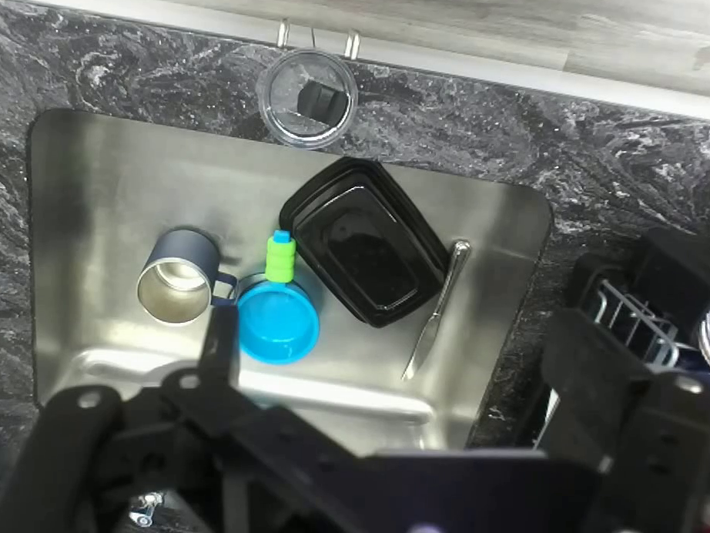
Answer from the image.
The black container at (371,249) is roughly fifteen centimetres across.
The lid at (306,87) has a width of nine centimetres.
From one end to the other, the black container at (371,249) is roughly twenty-one centimetres.
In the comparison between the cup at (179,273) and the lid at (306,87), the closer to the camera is the lid.
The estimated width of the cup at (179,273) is eleven centimetres.
